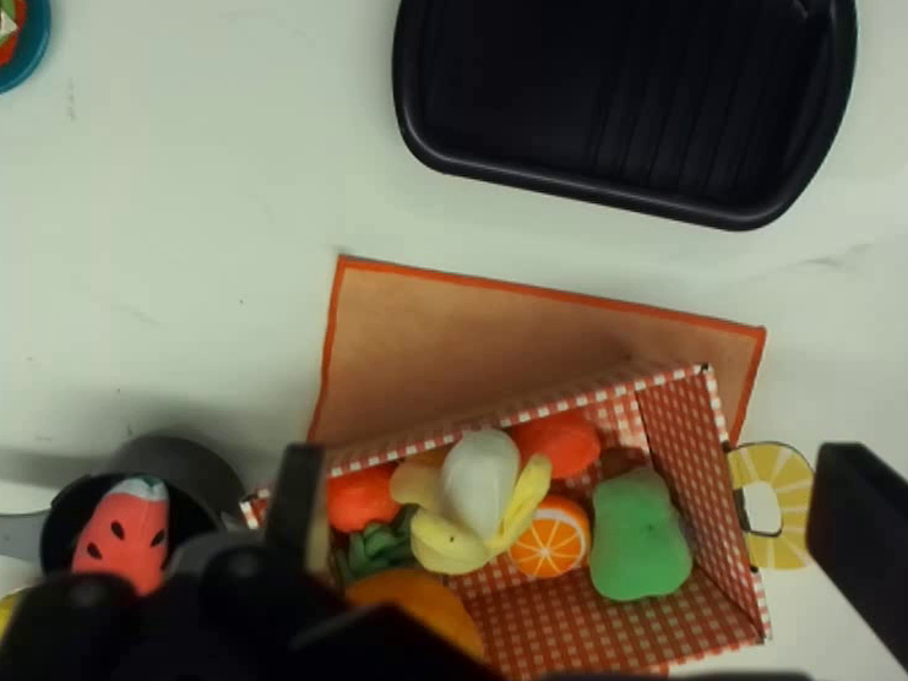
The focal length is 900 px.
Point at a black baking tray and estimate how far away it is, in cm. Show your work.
Pixel: (621, 71)
Edges: (398, 16), (845, 107)
Size in the image = √((845 - 398)² + (107 - 16)²) = 456 px
Real size ≈ 26.1 cm
Distance = focal length × real size / size in the image = 900 × 26.1 / 456 = 51.5 cm
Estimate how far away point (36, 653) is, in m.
0.098
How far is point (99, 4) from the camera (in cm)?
52.4
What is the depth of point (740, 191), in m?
0.538
